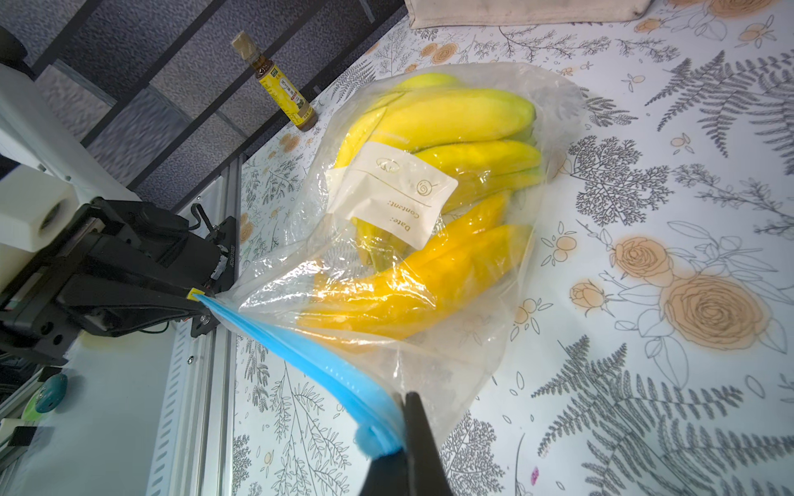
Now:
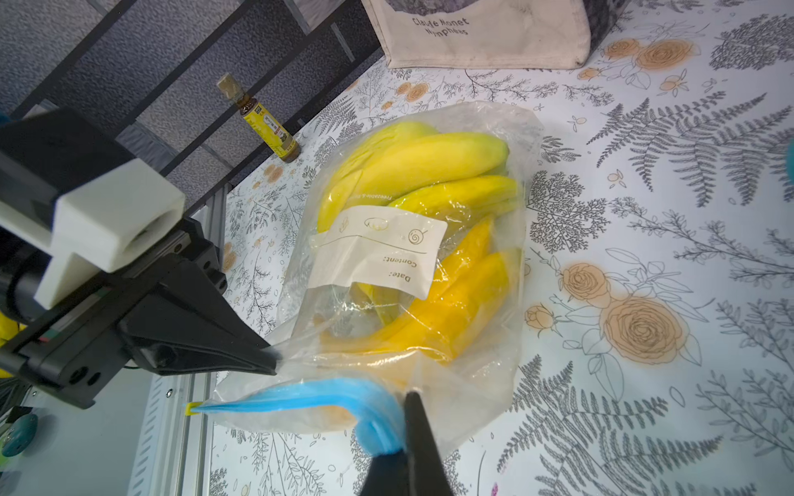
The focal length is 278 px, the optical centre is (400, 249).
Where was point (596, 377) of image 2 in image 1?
[655, 361]
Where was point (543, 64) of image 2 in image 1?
[593, 17]
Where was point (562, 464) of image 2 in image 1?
[613, 452]
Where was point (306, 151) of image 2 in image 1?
[323, 119]
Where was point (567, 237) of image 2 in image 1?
[621, 209]
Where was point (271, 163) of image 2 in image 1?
[286, 132]
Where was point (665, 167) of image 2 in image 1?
[744, 130]
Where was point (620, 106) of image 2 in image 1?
[688, 60]
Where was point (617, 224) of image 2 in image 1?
[682, 194]
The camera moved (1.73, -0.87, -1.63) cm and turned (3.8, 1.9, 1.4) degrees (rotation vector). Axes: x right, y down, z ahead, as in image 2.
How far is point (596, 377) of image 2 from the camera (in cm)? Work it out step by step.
Same point in image 1: (655, 361)
Lens distortion: small, but non-square pixels can throw off triangulation
Depth ≈ 17.2 cm
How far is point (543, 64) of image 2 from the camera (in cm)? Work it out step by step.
Same point in image 1: (593, 17)
Lens distortion: small, but non-square pixels can throw off triangulation
Depth ≈ 33.3 cm
